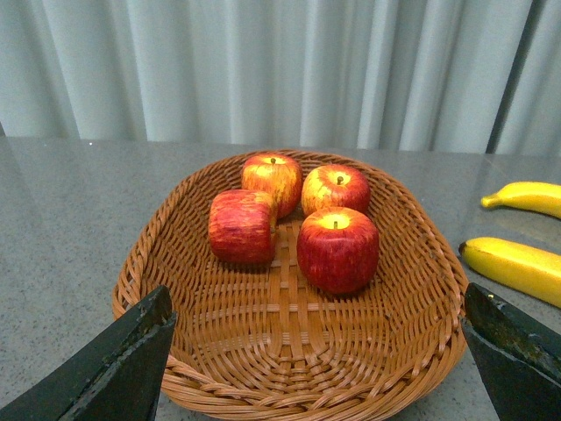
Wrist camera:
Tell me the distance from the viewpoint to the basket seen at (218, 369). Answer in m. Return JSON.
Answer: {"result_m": 0.232}
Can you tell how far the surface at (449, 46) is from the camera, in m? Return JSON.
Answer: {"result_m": 0.594}
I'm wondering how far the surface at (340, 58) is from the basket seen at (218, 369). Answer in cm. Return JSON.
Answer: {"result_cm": 56.3}
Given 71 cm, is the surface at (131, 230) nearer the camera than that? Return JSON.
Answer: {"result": true}
